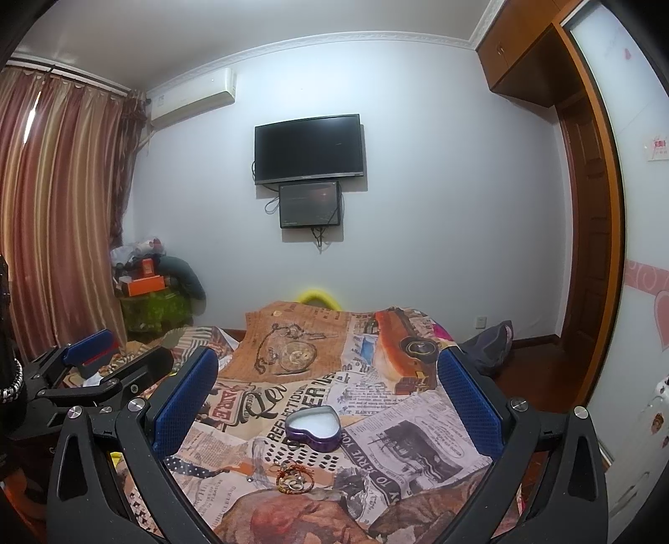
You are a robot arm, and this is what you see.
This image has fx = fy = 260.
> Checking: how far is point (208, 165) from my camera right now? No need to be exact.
1.7 m
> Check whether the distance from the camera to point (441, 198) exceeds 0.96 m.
Yes
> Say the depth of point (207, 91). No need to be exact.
1.5 m
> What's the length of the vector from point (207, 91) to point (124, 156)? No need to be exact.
0.9 m
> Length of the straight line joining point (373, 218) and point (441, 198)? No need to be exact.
0.5 m
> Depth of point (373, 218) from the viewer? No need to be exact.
1.6 m
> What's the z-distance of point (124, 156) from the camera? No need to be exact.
1.6 m
